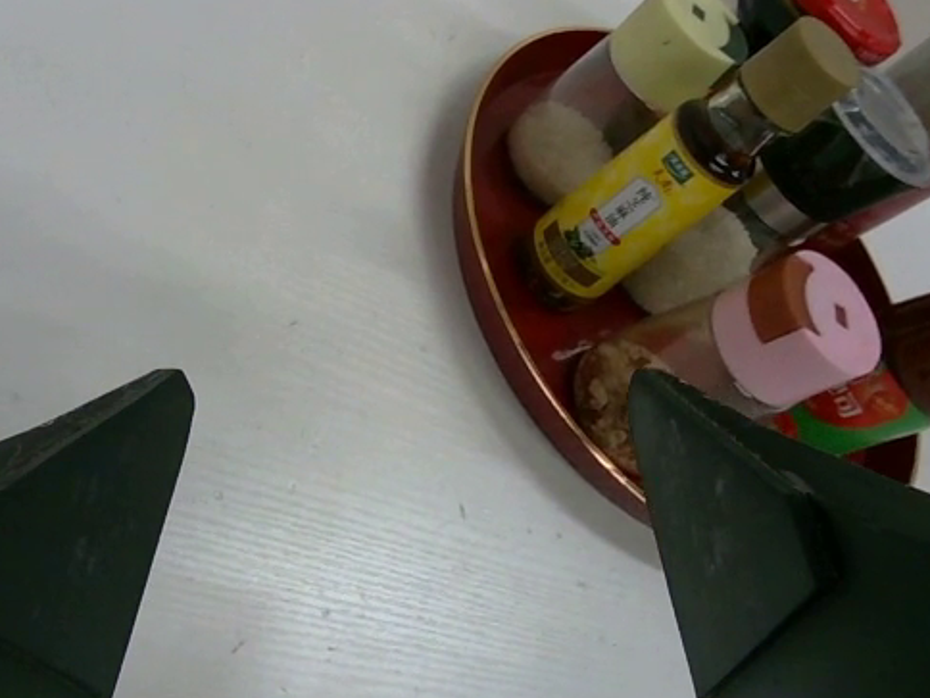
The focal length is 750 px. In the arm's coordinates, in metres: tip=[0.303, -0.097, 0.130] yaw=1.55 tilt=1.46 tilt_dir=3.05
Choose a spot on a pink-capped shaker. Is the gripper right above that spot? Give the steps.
Pink-capped shaker: pixel (784, 331)
Where the gripper would land: (232, 527)
Gap right in the image ~ 0.143 m
Gap up in the image ~ 0.056 m
Image right, in the arm's axes = (cos(yaw), sin(yaw)) = (cos(1.55), sin(1.55)) = (0.021, 1.000)
Image up, in the arm's axes = (-sin(yaw), cos(yaw)) = (-1.000, 0.021)
Move = gap right * image right + gap up * image up = 0.143 * (0.021, 1.000) + 0.056 * (-1.000, 0.021) = (-0.053, 0.144) m
New position = tip + move = (0.303, -0.097) + (-0.053, 0.144) = (0.250, 0.047) m
Length of the move = sqrt((-0.053)**2 + 0.144**2) = 0.153 m
Lined up (within 0.02 m)? 0.153 >= 0.02, so no
